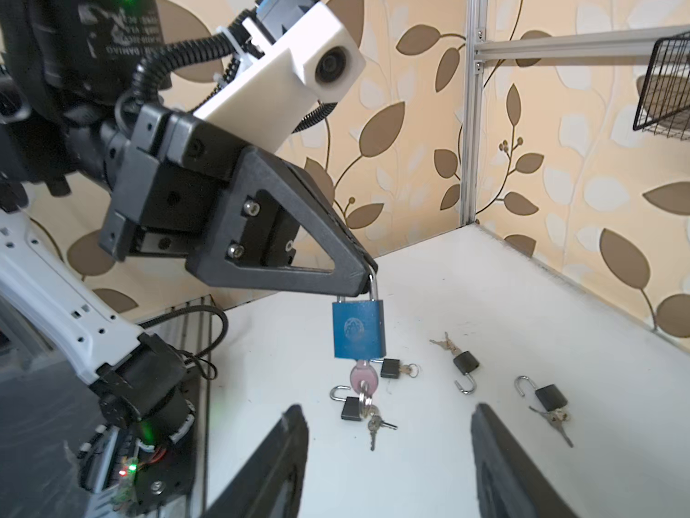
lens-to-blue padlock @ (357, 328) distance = 14 centimeters
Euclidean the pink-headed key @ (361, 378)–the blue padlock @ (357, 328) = 2 centimeters
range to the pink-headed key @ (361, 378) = 14 centimeters
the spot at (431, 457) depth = 40 centimeters
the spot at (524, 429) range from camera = 39 centimeters
